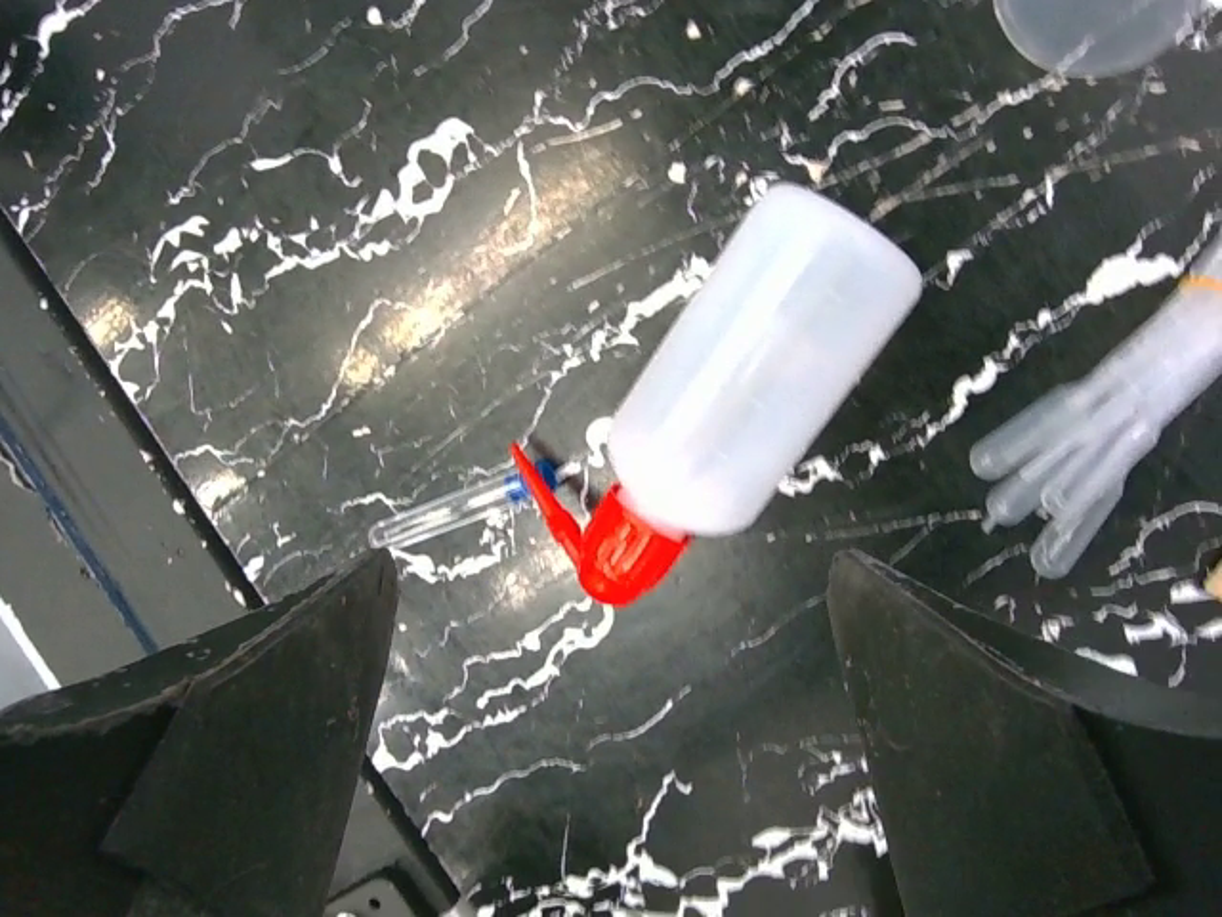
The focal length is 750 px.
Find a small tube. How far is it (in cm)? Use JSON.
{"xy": [1062, 543], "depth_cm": 25.6}
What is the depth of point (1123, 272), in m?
0.245
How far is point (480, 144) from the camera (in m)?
0.287
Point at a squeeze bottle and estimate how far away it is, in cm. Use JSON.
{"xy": [808, 291], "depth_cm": 21.9}
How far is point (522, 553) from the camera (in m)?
0.308
